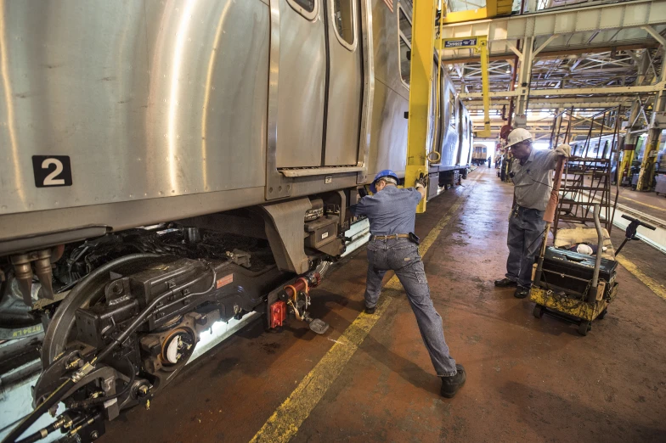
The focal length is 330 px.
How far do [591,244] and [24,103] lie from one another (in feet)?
16.6

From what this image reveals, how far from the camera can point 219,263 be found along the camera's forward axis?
2162 mm

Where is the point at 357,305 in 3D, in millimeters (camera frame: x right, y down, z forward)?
(275, 950, 3734)

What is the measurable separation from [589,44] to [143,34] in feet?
56.6

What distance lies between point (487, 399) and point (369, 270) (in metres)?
1.54

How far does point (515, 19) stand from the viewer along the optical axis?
11.7 metres

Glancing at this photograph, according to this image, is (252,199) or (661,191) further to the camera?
(661,191)

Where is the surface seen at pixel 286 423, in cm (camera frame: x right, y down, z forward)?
(-30, 131, 214)

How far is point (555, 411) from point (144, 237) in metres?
3.20

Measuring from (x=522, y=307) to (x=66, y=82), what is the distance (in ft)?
14.2

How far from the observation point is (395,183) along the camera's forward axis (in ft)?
9.88

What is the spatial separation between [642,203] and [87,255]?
48.7ft

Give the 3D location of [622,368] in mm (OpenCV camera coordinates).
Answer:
(2422, 1234, 2754)

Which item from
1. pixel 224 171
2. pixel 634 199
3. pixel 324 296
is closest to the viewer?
pixel 224 171

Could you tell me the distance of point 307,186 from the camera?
2443 mm

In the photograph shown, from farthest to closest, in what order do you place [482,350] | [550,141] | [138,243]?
[550,141]
[482,350]
[138,243]

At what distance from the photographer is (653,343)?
3.13 meters

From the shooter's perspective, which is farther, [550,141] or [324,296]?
[550,141]

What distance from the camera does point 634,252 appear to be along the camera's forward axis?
600 centimetres

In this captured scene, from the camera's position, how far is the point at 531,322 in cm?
348

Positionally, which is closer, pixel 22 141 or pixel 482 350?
pixel 22 141

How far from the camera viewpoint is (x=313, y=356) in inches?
111

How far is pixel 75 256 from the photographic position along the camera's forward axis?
205cm
